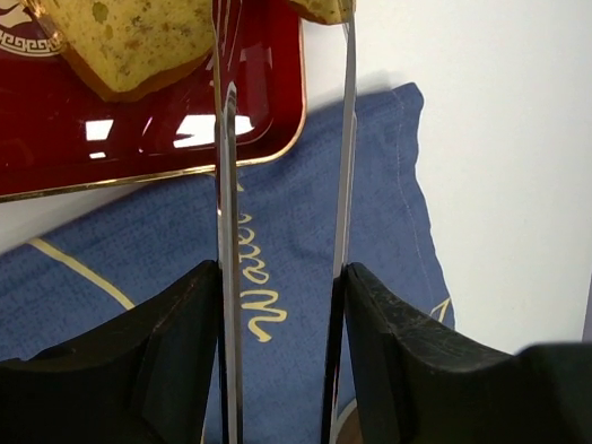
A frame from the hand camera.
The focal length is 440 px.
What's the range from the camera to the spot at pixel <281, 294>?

26.8 centimeters

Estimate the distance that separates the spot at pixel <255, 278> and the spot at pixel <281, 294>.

2.2 centimeters

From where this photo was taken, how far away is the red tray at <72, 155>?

18.9 centimeters

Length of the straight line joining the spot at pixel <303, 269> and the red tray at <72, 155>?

14.2 centimeters

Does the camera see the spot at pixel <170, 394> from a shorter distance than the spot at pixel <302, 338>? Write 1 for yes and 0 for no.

1

